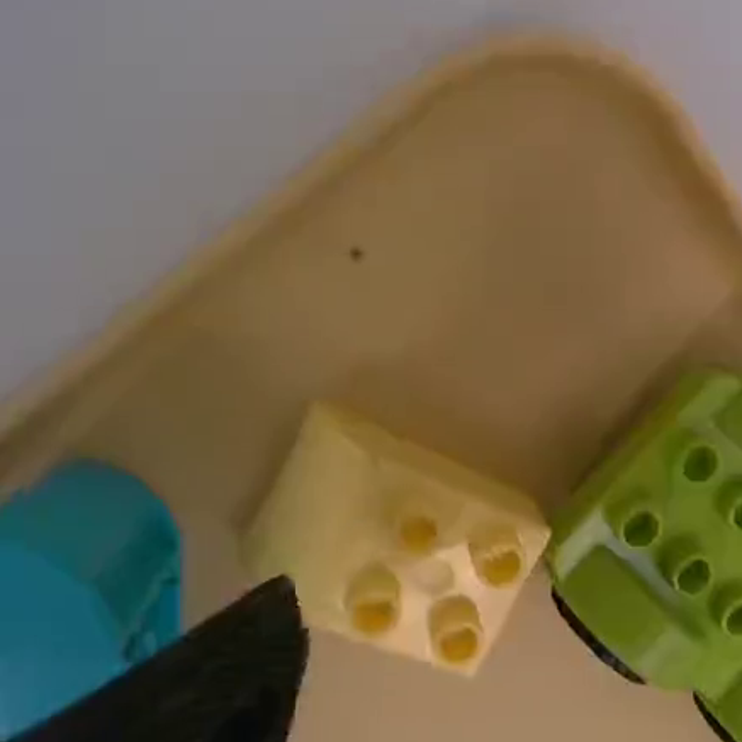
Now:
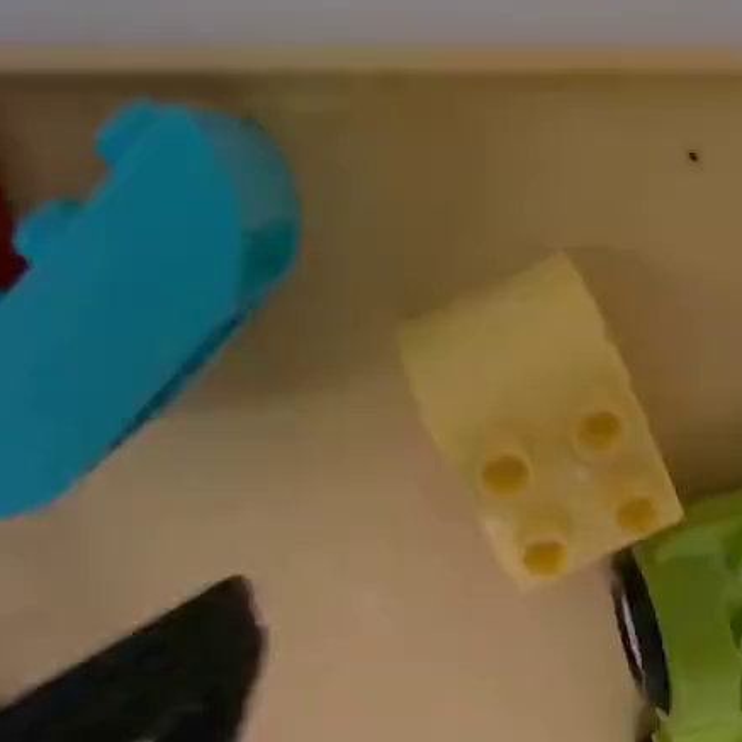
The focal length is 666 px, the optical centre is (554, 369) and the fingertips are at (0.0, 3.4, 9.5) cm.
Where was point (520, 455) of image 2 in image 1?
[366, 600]
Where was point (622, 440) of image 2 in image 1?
[443, 525]
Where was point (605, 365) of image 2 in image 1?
[389, 482]
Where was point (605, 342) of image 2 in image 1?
[376, 465]
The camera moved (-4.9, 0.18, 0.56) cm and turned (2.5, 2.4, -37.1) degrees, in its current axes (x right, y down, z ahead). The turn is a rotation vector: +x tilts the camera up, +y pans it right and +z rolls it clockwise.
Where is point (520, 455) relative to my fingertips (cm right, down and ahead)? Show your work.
Match in image 1: (366, 600)
Lens distortion: small
Without the rotation = (366, 600) rotated by (-2.5, -2.4, 37.1) degrees = (221, 460)
Shift in x = 221 - 520 = -299 px
Pixels from centre = 221 - 554 = -333 px
Depth = (focal length * move right - pixels from centre * move ahead) / shift = (666 * (-4.9) - (-333) * 0.56) / (-299) = (-3263.4 - (-186.48)) / (-299) = -3076.92 / (-299) = 10.3 cm
Right of the camera = (x - centre x) * depth / focal length = (520 - 554) * 10.3 / 666 = -0.5 cm
Down from the camera = (y - centre y) * depth / focal length = (455 - 369) * 10.3 / 666 = 1.3 cm
From the fingertips = (right, down, depth) - fingertips = (-0.5, 1.3, 10.3) - (0.0, 3.4, 9.5) = (-0.5, -2.1, 0.8) cm
Between the fingers? no
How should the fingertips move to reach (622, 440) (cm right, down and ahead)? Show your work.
Match in image 1: (443, 525)
Lens distortion: small
Without the rotation = (443, 525) rotated by (-2.5, -2.4, 37.1) degrees = (332, 446)
Shift in x = 332 - 622 = -290 px
Pixels from centre = 332 - 554 = -222 px
Depth = (focal length * move right - pixels from centre * move ahead) / shift = (666 * (-4.9) - (-222) * 0.56) / (-290) = (-3263.4 - (-124.32)) / (-290) = -3139.08 / (-290) = 10.8 cm
Right of the camera = (x - centre x) * depth / focal length = (622 - 554) * 10.8 / 666 = 1.1 cm
Down from the camera = (y - centre y) * depth / focal length = (440 - 369) * 10.8 / 666 = 1.2 cm
From the fingertips = (right, down, depth) - fingertips = (1.1, 1.2, 10.8) - (0.0, 3.4, 9.5) = (1.1, -2.2, 1.3) cm
Between the fingers? no
